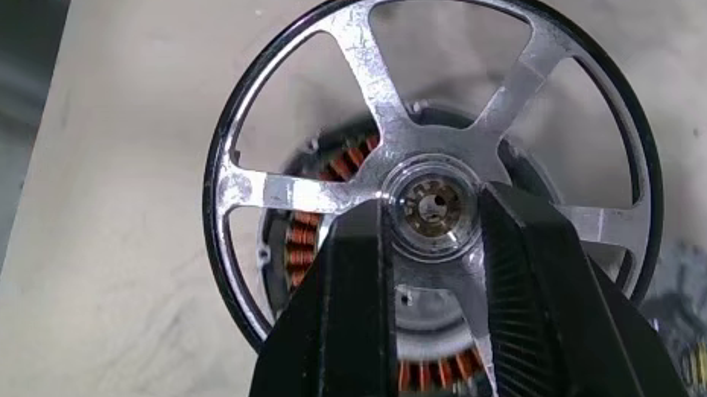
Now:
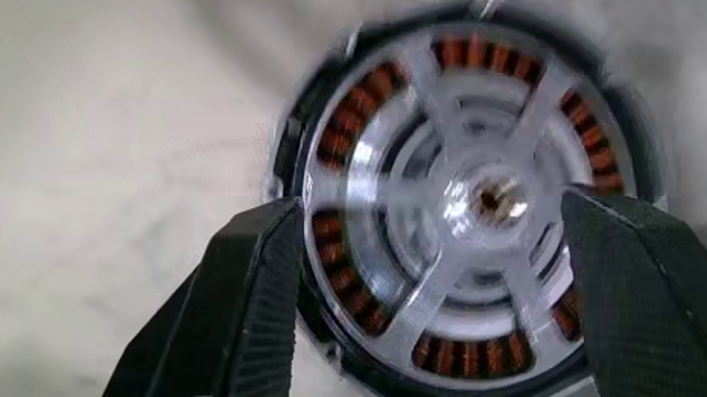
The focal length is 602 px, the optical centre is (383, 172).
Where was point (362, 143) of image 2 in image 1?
[326, 215]
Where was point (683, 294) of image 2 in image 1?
on the gripper
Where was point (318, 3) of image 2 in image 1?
[274, 116]
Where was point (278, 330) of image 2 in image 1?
on the gripper
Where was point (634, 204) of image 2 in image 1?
on the gripper
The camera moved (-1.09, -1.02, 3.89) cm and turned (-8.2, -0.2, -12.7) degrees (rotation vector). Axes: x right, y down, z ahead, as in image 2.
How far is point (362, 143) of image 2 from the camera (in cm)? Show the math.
Match in image 1: (326, 215)
Lens distortion: small
Without the rotation = (326, 215) rotated by (8.2, 0.2, 12.7) degrees = (329, 116)
Shift in x = 329 - 362 = -33 px
Pixels from centre = 329 - 383 = -54 px
Depth = (focal length * move right - pixels from centre * move ahead) / shift = (602 * (-1.09) - (-54) * 3.89) / (-33) = (-656.18 - (-210.06)) / (-33) = -446.12 / (-33) = 13.5 cm
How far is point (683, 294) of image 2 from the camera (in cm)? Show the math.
Match in image 1: it moves with the camera, so can't triangulate
Depth ≈ 6.7 cm
